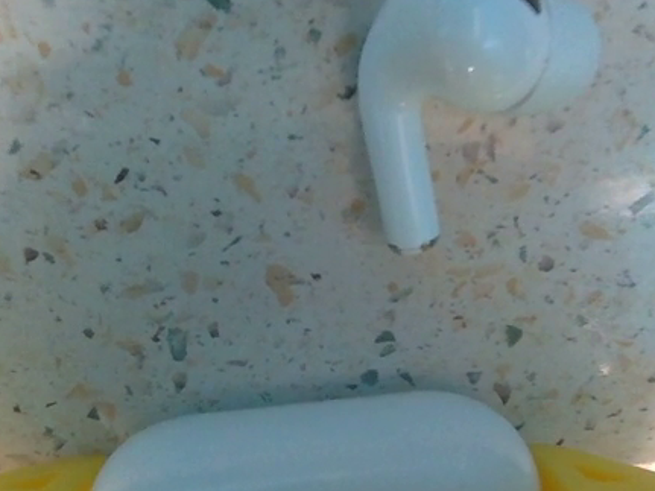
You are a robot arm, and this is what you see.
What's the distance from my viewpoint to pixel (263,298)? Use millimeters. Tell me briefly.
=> Roughly 76 millimetres.
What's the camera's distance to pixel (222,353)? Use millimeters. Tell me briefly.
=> 79 millimetres from the camera.
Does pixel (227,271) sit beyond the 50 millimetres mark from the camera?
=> Yes.
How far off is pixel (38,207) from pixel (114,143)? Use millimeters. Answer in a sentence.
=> I'd say 12 millimetres.
